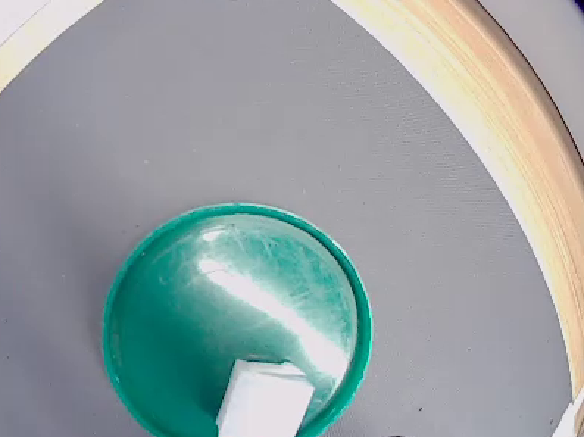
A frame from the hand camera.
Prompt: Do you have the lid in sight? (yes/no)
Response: yes

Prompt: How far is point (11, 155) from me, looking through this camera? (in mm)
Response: It's 122 mm away.

